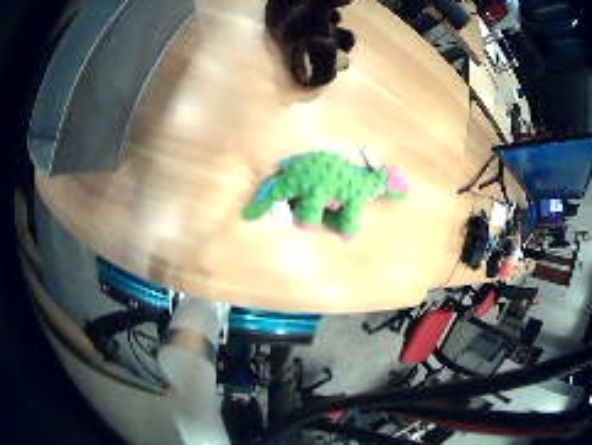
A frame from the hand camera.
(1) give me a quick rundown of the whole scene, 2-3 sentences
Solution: A wide, fisheye-style view looks over a light wooden table with a green dinosaur-like plush in the middle and a dark brown plush near the top edge. A clear or grey bin-like container sits at the upper left. Beyond the table there are chairs, a monitor, cables and other cluttered desks.
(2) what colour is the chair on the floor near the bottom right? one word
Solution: Red
(3) What's the distance to the point at (315, 205) from the camera position?
Solution: 25.5 centimeters
(4) Let me know the depth of the wooden table at (192, 119).
Solution: 25.2 centimeters
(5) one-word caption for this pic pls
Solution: Toys
